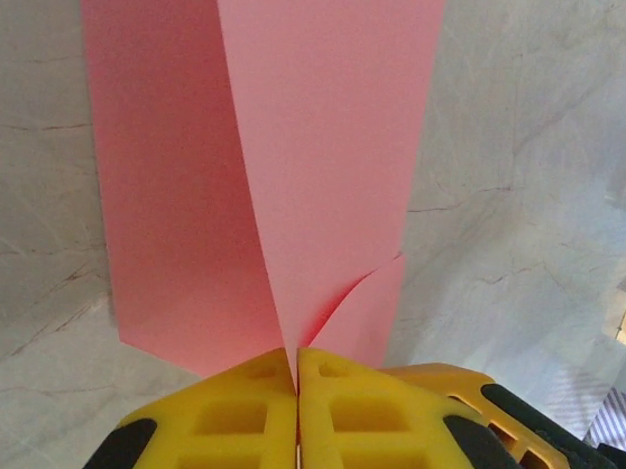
What is the forward (approach-axis) distance from the jaw tips to the paper @ (x=260, y=63)? (in centimeters) Round it. Format: JSON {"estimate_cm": 3}
Please give the horizontal and the vertical move that line up the jaws with the paper @ (x=260, y=63). (in centimeters) Round it. Format: JSON Count right and down as positive. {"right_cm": -1, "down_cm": -6}
